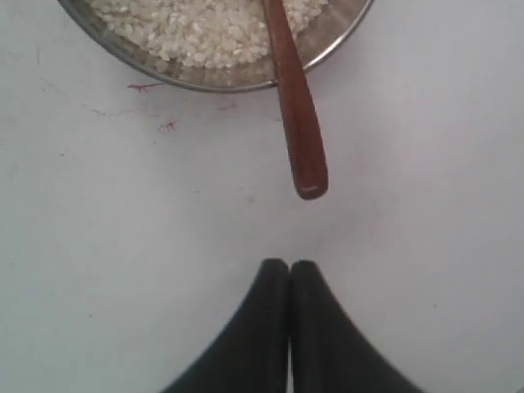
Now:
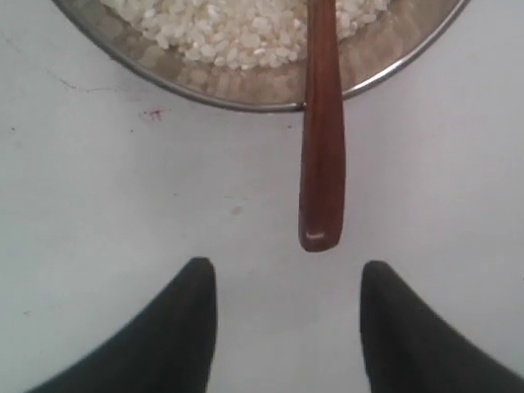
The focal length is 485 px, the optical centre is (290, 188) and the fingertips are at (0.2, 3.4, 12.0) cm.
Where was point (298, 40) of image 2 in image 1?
[265, 38]
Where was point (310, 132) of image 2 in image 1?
[284, 98]
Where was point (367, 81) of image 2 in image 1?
[323, 53]
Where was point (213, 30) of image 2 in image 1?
[200, 41]
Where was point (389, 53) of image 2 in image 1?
[335, 32]
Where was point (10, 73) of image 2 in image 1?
[55, 110]
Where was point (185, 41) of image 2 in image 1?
[180, 53]
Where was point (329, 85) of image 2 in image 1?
[290, 59]
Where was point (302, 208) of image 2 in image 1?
[292, 163]
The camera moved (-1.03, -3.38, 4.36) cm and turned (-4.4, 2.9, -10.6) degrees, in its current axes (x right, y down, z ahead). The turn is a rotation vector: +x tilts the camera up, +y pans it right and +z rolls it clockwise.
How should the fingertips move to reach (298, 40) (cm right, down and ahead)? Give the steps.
In image 1: (265, 38)
Lens distortion: small
Corrected for the turn = (265, 38) rotated by (4.4, -2.9, 10.6) degrees = (272, -9)
Disparity in y = -9 - 40 = -49 px
Pixels from centre = -9 - 188 = -197 px
Depth = (focal length * move down - pixels from centre * move ahead) / disparity = (485 * (-3.38) - (-197) * 4.36) / (-49) = (-1639.3 - (-858.92)) / (-49) = -780.38 / (-49) = 15.9 cm
Right of the camera = (x - centre x) * depth / focal length = (298 - 290) * 15.9 / 485 = 0.3 cm
Down from the camera = (y - centre y) * depth / focal length = (40 - 188) * 15.9 / 485 = -4.9 cm
Offset = (right, down, depth) - fingertips = (0.3, -4.9, 15.9) - (0.2, 3.4, 12.0) = (0.1, -8.3, 3.9) cm
If I closed now, would that point be between the fingertips? no
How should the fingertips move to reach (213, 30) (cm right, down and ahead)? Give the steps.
In image 1: (200, 41)
Lens distortion: small
Corrected for the turn = (200, 41) rotated by (4.4, -2.9, 10.6) degrees = (205, -19)
Disparity in y = -19 - 30 = -49 px
Pixels from centre = -19 - 188 = -207 px
Depth = (focal length * move down - pixels from centre * move ahead) / disparity = (485 * (-3.38) - (-207) * 4.36) / (-49) = (-1639.3 - (-902.52)) / (-49) = -736.78 / (-49) = 15.0 cm
Right of the camera = (x - centre x) * depth / focal length = (213 - 290) * 15.0 / 485 = -2.4 cm
Down from the camera = (y - centre y) * depth / focal length = (30 - 188) * 15.0 / 485 = -4.9 cm
Offset = (right, down, depth) - fingertips = (-2.4, -4.9, 15.0) - (0.2, 3.4, 12.0) = (-2.6, -8.3, 3.0) cm
If I closed now, would that point be between the fingertips? no
